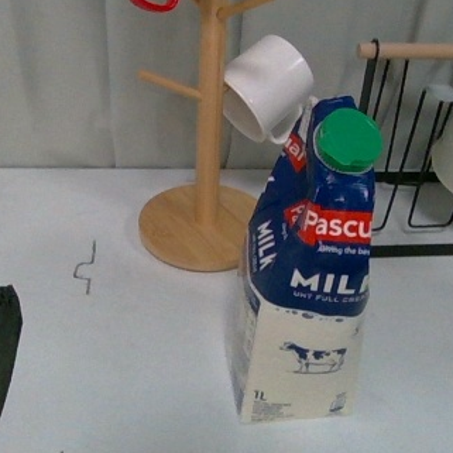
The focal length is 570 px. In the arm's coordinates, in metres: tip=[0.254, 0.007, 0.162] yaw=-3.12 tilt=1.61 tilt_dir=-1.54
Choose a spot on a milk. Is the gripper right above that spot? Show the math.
Milk: at (309, 292)
Spot straight below the gripper: below the image
Gap right in the image ≈ 0.057 m
Gap up in the image ≈ 0.146 m
Image right, in the arm's axes = (cos(yaw), sin(yaw)) = (cos(-3.12), sin(-3.12)) = (-1.000, -0.022)
Image up, in the arm's axes = (-sin(yaw), cos(yaw)) = (0.022, -1.000)
Move = gap right × image right + gap up × image up = 0.057 × (-1.000, -0.022) + 0.146 × (0.022, -1.000) = (-0.054, -0.147) m
Target = tip + move = (0.254, 0.007) + (-0.054, -0.147) = (0.200, -0.140) m
Distance to move = √((-0.054)² + (-0.147)²) = 0.157 m
Lined up (within 0.02 m)? 0.157 ≥ 0.02, so no
